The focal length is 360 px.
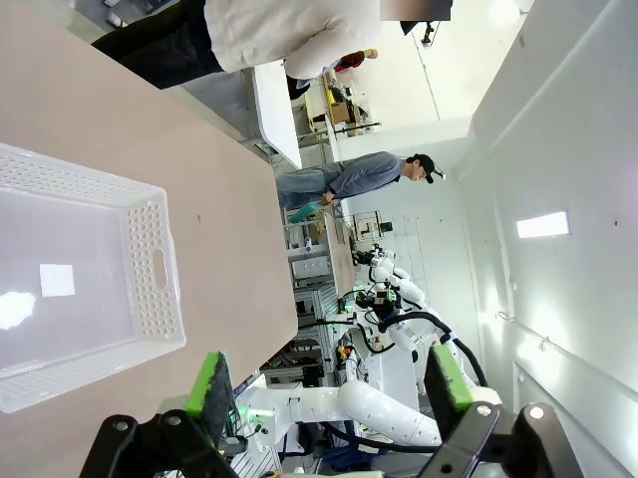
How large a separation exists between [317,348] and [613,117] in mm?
2672

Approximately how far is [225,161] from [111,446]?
0.818 metres

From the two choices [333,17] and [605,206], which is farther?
[605,206]

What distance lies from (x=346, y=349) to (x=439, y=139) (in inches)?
110.17

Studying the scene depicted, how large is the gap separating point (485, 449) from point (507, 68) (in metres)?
3.866

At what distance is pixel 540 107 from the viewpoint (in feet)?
8.564

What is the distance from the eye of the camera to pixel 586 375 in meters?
2.261

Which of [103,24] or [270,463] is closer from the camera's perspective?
[270,463]

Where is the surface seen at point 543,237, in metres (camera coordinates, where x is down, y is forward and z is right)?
(-0.063, 2.987, 2.150)

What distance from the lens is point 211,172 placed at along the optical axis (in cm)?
75.5

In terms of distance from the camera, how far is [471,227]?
4765 millimetres

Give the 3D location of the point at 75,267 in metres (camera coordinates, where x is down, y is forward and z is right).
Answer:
(0.028, 0.359, -0.287)

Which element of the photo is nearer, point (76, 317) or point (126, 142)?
point (76, 317)

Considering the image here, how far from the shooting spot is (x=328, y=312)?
8.716 feet

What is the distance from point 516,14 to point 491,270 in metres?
3.269

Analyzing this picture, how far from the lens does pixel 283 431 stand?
101.1 centimetres

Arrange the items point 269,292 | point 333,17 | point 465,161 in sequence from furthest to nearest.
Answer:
point 465,161 → point 269,292 → point 333,17

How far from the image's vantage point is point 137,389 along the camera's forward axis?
0.417 meters

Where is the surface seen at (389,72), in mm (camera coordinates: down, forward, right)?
(-2002, 3828, 824)

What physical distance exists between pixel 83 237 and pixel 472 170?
16.387ft

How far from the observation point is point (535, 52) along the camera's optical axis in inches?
92.74

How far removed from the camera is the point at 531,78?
100.98 inches

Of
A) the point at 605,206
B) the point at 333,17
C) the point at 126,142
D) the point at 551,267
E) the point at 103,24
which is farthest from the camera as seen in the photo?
the point at 551,267
